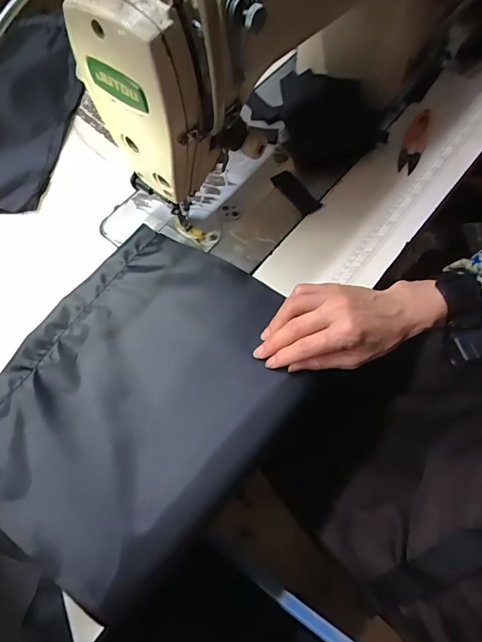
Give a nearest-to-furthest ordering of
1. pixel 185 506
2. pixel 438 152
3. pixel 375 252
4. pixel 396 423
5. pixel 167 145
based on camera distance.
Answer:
1. pixel 167 145
2. pixel 185 506
3. pixel 375 252
4. pixel 438 152
5. pixel 396 423

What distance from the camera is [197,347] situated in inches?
15.79

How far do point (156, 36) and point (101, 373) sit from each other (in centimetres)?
27.8

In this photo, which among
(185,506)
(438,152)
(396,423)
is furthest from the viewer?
(396,423)

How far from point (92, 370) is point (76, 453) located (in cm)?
7.6

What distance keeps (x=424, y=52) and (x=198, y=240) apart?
39.7 centimetres

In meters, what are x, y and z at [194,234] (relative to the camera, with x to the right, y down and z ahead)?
(-0.052, -0.098, 0.452)

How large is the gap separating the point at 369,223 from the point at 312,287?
0.126m

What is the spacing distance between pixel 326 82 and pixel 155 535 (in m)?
0.545

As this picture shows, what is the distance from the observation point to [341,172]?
48.5 centimetres

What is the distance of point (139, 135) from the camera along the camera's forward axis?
0.306 m

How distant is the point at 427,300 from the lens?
0.382m

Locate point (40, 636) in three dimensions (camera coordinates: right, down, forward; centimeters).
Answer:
(-14.4, 22.6, 29.0)

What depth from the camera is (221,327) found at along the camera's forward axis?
40.8cm

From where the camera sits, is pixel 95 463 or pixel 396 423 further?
pixel 396 423

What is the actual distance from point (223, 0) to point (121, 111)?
101mm

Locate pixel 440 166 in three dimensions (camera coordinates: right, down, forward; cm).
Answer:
(23.7, -18.4, 47.8)

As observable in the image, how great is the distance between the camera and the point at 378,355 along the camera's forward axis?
0.375 m

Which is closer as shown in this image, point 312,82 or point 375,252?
point 375,252

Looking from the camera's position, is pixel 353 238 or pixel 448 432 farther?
pixel 448 432

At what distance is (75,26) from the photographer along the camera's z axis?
0.254 meters

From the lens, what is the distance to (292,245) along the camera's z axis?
1.444 ft

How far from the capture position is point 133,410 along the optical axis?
37.8 centimetres
